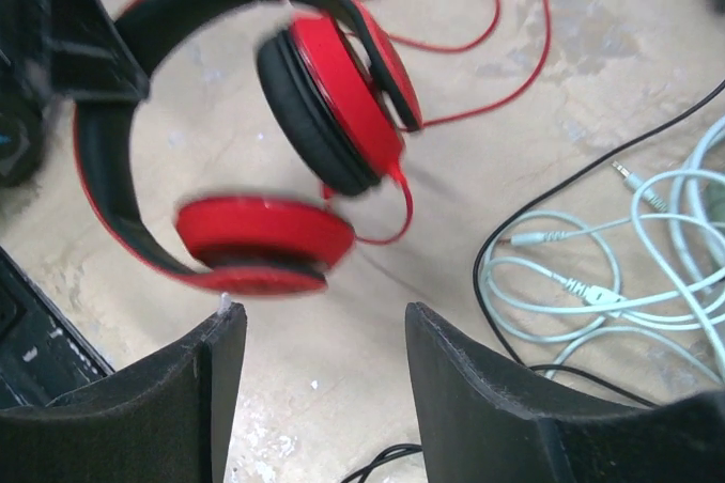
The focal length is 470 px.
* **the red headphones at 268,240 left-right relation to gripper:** left
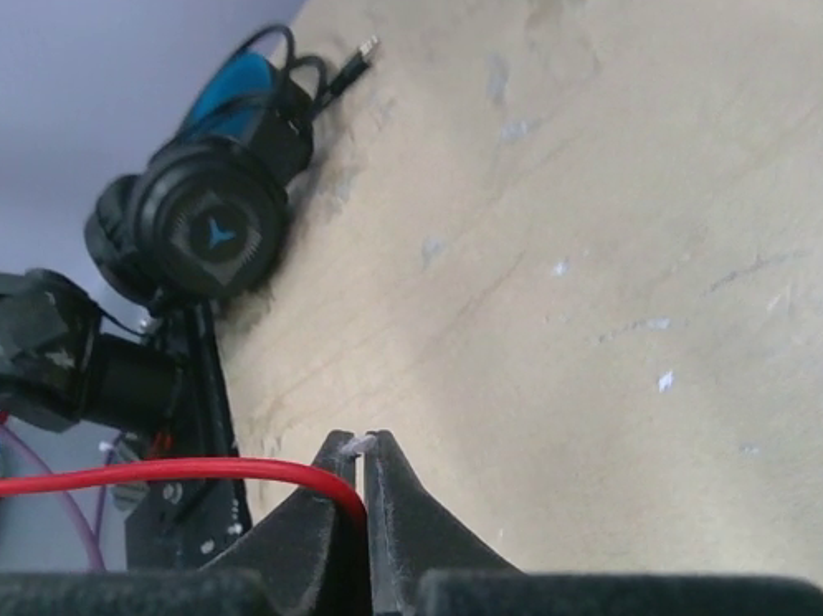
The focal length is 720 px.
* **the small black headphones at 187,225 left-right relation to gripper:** left
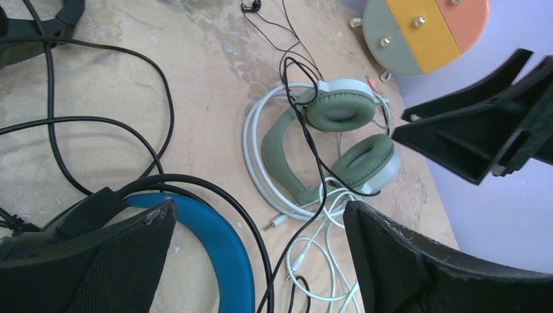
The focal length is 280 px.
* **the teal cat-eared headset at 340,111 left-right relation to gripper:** right
